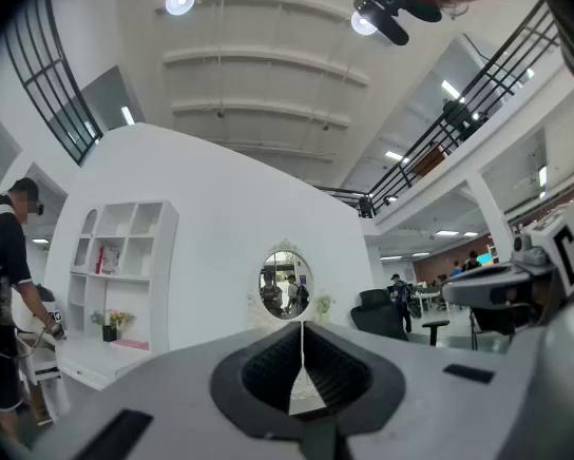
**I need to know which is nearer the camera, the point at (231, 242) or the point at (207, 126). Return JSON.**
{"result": "point at (231, 242)"}

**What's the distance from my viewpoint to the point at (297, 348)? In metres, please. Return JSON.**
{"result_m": 0.1}

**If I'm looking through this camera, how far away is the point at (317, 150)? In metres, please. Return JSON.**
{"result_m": 5.6}

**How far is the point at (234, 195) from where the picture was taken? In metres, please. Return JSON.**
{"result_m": 1.6}

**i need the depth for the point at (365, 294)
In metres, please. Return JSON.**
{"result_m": 1.2}

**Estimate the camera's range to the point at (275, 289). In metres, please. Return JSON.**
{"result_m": 1.2}

